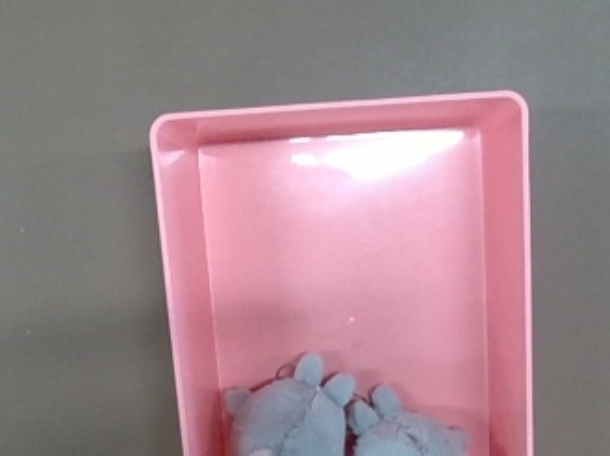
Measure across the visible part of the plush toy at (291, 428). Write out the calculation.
Actual size ~ 8.7 cm
Edge pixels: (231, 438), (345, 421)
Apparent size = sqrt((345 - 231)**2 + (438 - 421)**2) = 115 px
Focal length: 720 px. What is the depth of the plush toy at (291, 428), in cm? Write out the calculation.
Depth = focal length * actual size / apparent size = 720 * 8.7 / 115 = 54.5 cm
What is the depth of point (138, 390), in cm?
59.1
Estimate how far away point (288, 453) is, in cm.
52.1
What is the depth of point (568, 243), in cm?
56.3
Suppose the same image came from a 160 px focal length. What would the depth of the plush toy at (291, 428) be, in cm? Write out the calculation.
Depth = focal length * actual size / apparent size = 160 * 8.7 / 115 = 12.1 cm
